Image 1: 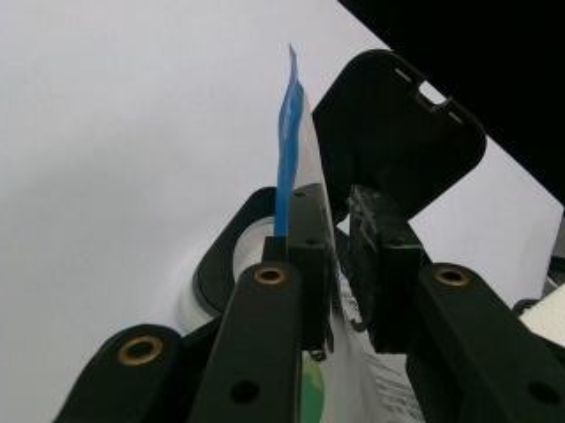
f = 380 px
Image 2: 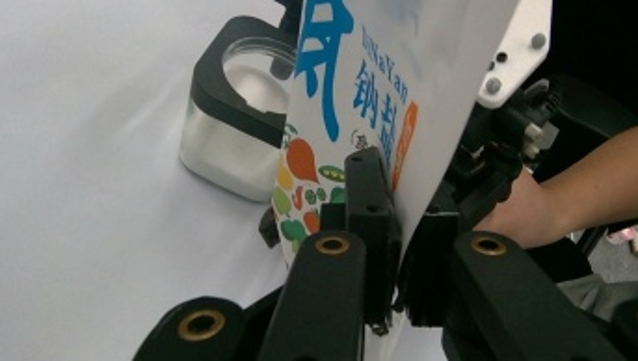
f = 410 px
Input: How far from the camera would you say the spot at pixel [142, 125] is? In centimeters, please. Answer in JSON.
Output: {"result_cm": 27.2}
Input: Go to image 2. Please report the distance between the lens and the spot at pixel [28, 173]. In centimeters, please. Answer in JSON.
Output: {"result_cm": 23.3}
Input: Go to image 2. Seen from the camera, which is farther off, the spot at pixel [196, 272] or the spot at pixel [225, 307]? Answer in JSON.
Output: {"result": "spot at pixel [196, 272]"}
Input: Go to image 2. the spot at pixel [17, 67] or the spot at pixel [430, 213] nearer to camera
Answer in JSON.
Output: {"result": "spot at pixel [430, 213]"}
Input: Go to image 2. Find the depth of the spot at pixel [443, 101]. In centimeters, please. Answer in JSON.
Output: {"result_cm": 7.4}
